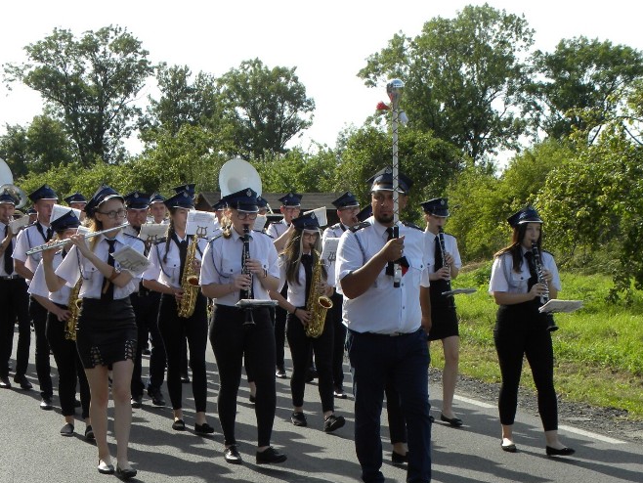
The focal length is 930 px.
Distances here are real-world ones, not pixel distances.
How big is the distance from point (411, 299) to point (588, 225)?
1045cm

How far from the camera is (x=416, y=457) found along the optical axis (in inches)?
239

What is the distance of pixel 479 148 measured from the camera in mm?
72773

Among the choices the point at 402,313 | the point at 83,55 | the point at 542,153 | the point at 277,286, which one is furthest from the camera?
the point at 83,55

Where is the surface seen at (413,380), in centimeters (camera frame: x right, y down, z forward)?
(61, 93, 620)

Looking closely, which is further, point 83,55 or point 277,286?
point 83,55

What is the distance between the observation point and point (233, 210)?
738cm

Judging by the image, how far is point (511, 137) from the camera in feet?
236

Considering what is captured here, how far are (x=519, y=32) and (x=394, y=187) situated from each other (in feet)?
231

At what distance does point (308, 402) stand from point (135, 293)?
2.20m

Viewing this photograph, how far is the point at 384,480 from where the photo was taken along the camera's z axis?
6576mm

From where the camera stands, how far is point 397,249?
5742 millimetres

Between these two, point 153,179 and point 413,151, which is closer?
point 153,179

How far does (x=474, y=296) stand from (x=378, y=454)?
1394cm

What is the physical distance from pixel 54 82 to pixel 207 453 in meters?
72.6

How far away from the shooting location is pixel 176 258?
29.5 feet

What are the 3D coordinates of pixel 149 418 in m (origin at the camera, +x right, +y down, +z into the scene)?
(-1.69, 1.74, 9.06)

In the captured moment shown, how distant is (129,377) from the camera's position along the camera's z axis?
22.5ft

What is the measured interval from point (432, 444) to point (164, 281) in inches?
115

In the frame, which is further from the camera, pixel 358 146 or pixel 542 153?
pixel 358 146

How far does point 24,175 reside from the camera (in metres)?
78.7

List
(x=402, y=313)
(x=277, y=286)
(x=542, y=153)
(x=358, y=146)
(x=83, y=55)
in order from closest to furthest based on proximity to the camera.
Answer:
(x=402, y=313) < (x=277, y=286) < (x=542, y=153) < (x=358, y=146) < (x=83, y=55)

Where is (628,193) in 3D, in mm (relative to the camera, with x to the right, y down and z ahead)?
(5096, -803, 15572)
